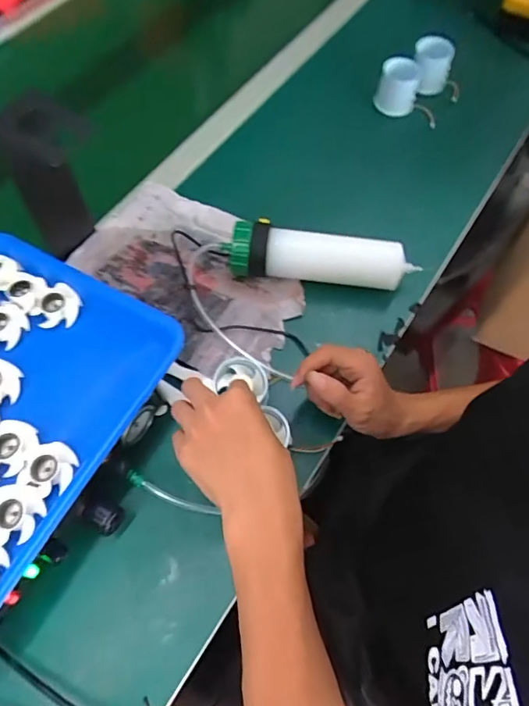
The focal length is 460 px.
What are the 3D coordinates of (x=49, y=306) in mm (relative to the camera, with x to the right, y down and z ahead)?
(-209, -45, 453)

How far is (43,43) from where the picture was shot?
882mm

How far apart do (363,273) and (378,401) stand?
18.8cm

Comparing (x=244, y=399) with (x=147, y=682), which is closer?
(x=244, y=399)

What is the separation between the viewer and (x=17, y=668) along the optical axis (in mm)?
386

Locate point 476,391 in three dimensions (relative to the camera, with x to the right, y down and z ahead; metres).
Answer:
(0.210, 0.038, 0.461)

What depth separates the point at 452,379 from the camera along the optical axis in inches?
50.29

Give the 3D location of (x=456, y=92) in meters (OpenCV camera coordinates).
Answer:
(0.290, -0.394, 0.703)

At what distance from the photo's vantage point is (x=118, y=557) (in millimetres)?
428

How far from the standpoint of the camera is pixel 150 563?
427mm

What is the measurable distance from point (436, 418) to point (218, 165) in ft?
1.46

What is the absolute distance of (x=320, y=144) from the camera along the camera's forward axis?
0.75 m

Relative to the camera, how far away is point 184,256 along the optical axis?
22.31 inches

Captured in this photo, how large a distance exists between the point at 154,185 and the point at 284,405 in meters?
0.34

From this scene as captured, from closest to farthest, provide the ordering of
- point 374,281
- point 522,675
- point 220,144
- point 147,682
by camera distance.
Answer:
1. point 522,675
2. point 147,682
3. point 374,281
4. point 220,144

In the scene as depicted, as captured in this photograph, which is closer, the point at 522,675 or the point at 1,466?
the point at 522,675

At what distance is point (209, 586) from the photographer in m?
0.42

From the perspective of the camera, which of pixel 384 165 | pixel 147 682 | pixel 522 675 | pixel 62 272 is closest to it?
pixel 522 675

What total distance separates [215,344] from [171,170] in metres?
0.27

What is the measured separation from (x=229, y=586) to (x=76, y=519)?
5.82 inches

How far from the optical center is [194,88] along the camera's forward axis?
1103mm

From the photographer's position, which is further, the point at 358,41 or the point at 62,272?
the point at 358,41

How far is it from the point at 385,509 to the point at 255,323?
24.2 centimetres
